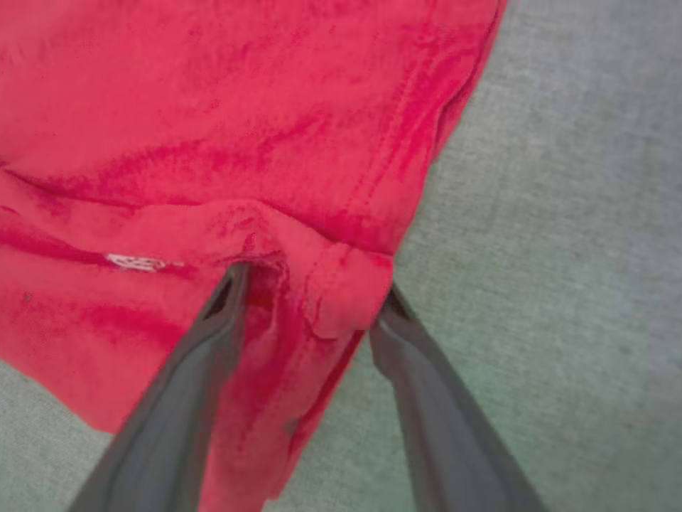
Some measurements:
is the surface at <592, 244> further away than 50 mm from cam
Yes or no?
yes
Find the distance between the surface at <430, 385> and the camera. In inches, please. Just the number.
2.8
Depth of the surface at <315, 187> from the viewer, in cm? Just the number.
10.9
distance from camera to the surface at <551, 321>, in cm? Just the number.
10.5
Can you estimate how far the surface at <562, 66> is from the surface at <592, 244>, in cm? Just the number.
5.5
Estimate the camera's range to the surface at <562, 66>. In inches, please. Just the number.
4.3
